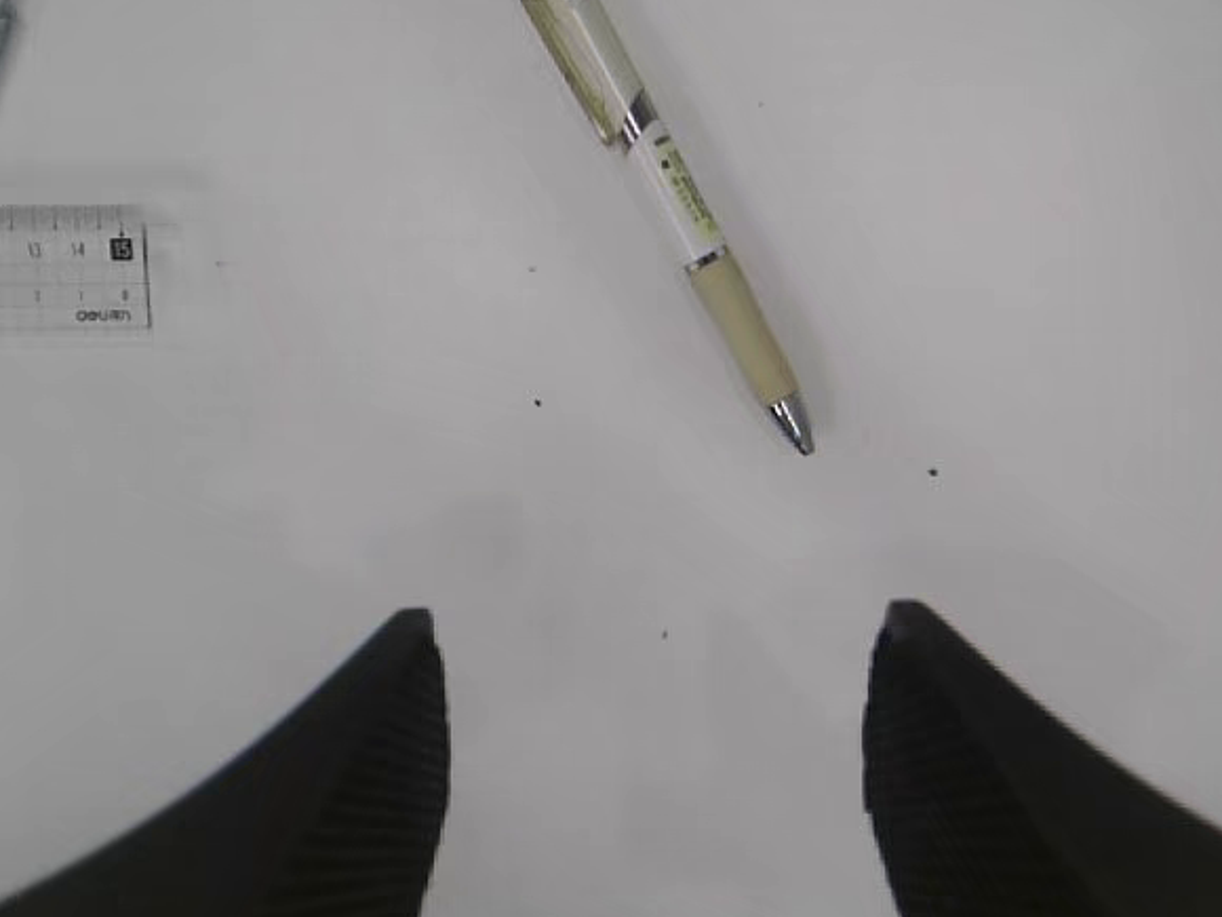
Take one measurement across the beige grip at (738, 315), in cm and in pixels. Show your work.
True span: about 3.7 cm
Edge pixels: (709, 263), (785, 397)
Apparent span = sqrt((785 - 709)^2 + (397 - 263)^2) = 154 px
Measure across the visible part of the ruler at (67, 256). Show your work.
True span: about 2.9 cm
Edge pixels: (67, 207), (67, 334)
Apparent span = 334 - 207 = 127 px
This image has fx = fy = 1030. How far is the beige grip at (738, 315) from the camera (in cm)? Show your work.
Depth = focal length * true span / apparent span = 1030 * 3.7 / 154 = 24.7 cm
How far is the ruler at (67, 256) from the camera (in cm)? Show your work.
Depth = focal length * true span / apparent span = 1030 * 2.9 / 127 = 23.5 cm
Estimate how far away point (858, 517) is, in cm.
26.3
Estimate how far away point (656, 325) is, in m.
0.26
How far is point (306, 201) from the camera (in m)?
0.25
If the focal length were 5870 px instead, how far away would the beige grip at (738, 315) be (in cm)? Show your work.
Depth = focal length * true span / apparent span = 5870 * 3.7 / 154 = 141.0 cm
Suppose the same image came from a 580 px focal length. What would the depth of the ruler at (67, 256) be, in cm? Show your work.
Depth = focal length * true span / apparent span = 580 * 2.9 / 127 = 13.2 cm
